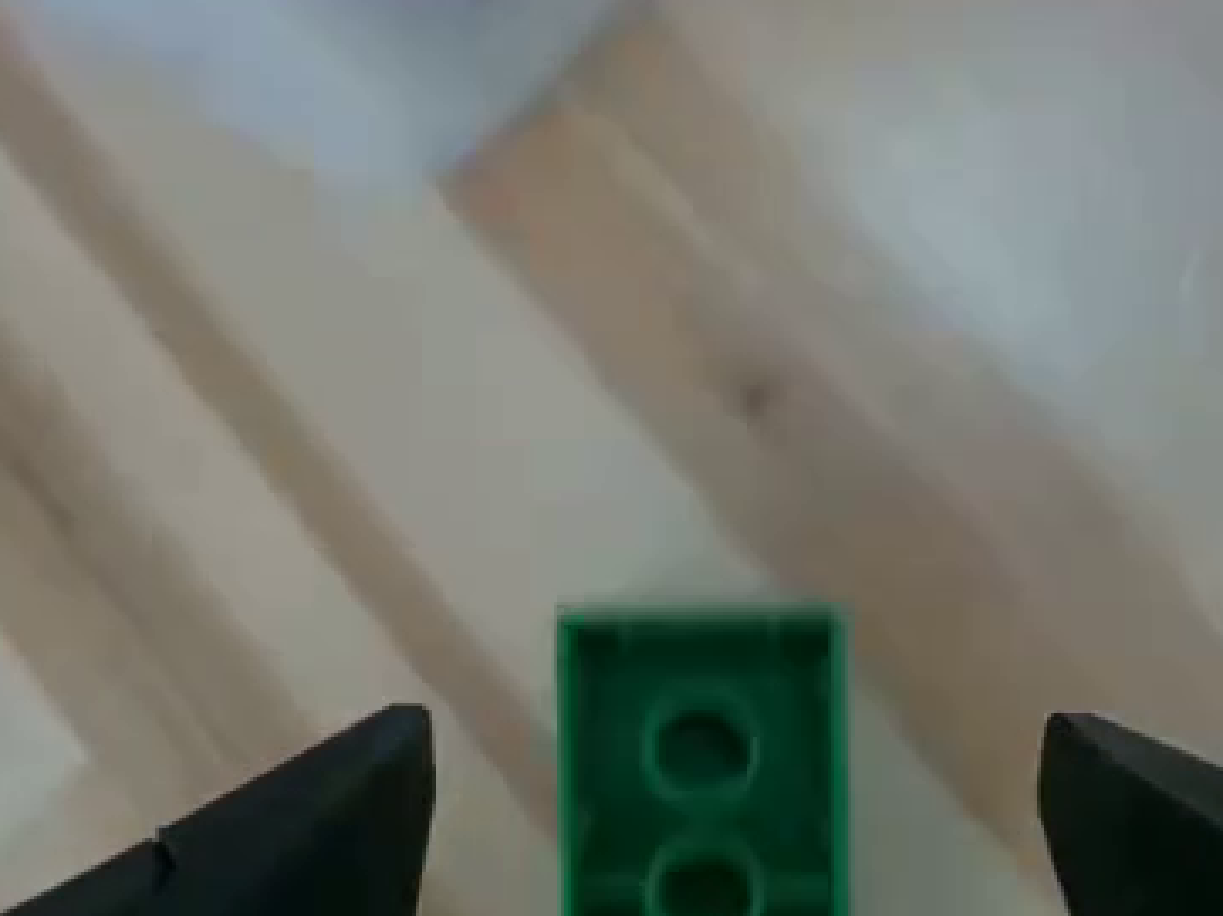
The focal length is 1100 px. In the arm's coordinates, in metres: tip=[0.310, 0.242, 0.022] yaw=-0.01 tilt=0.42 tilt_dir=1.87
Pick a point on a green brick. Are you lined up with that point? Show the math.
Green brick: pixel (701, 900)
Going straight down, the gripper lands at: (749, 739)
Offset right in the image ~ -0.006 m
Offset up in the image ~ -0.017 m
Image right, in the arm's axes = (cos(yaw), sin(yaw)) = (cos(-0.01), sin(-0.01)) = (1.000, -0.010)
Image up, in the arm's axes = (-sin(yaw), cos(yaw)) = (0.010, 1.000)
Move = offset right * image right + offset up * image up = -0.006 * (1.000, -0.010) + (-0.017) * (0.010, 1.000) = (-0.006, -0.017) m
Target = tip + move = (0.310, 0.242) + (-0.006, -0.017) = (0.304, 0.225) m
Length of the move = sqrt((-0.006)**2 + (-0.017)**2) = 0.018 m
Lined up (within 0.02 m)? 0.018 < 0.02, so yes
